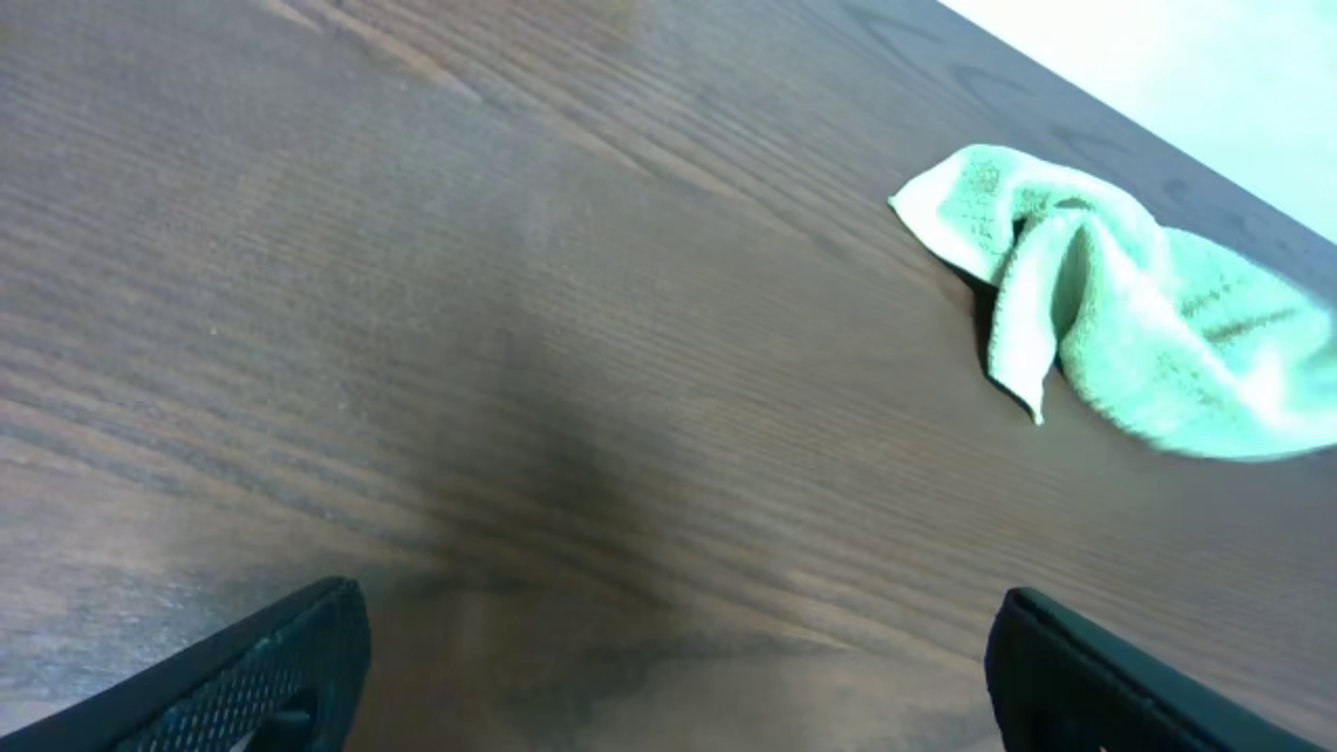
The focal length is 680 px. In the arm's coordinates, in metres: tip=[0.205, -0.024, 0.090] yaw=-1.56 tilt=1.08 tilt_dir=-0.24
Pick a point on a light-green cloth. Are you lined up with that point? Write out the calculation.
Light-green cloth: at (1185, 335)
Where the gripper would land if it went straight down: (498, 702)
Gap right in the image: about 0.308 m
Gap up in the image: about 0.180 m
Image right, in the arm's axes = (cos(yaw), sin(yaw)) = (cos(-1.56), sin(-1.56)) = (0.011, -1.000)
Image up, in the arm's axes = (-sin(yaw), cos(yaw)) = (1.000, 0.011)
Move = gap right * image right + gap up * image up = 0.308 * (0.011, -1.000) + 0.180 * (1.000, 0.011) = (0.183, -0.306) m
Goal = tip + move = (0.205, -0.024) + (0.183, -0.306) = (0.388, -0.330) m
Length of the move = sqrt(0.183^2 + (-0.306)^2) = 0.357 m
Lined up (within 0.02 m)? 0.357 >= 0.02, so no
